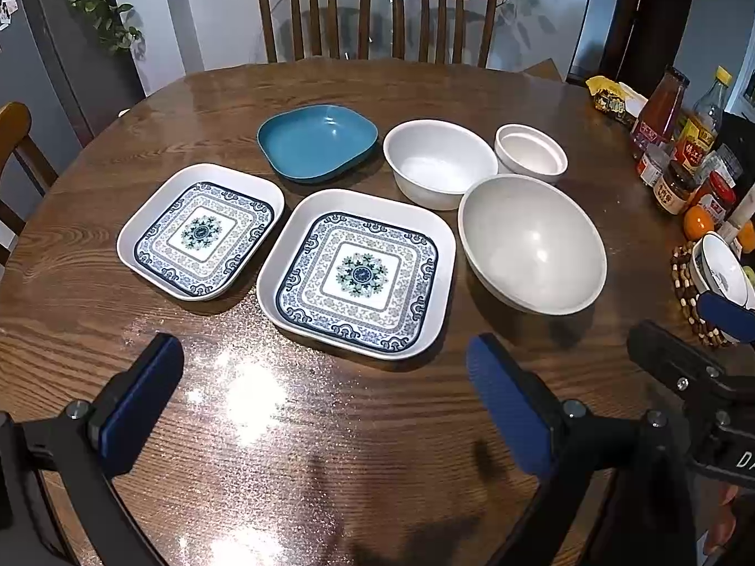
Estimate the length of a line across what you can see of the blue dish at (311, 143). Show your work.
Physical span ≈ 13.1 cm
Opposite edges: (266, 157), (374, 125)
Span in the image = √((374 - 266)² + (157 - 125)²) = 113 px
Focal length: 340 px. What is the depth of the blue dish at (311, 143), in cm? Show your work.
Depth = focal length · physical span / span in the image = 340 · 13.1 / 113 = 39.4 cm
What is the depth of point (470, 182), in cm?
33.6
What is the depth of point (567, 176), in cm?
36.5
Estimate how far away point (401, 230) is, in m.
0.313
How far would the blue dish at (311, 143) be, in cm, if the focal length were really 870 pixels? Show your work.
Depth = focal length · physical span / span in the image = 870 · 13.1 / 113 = 100.9 cm
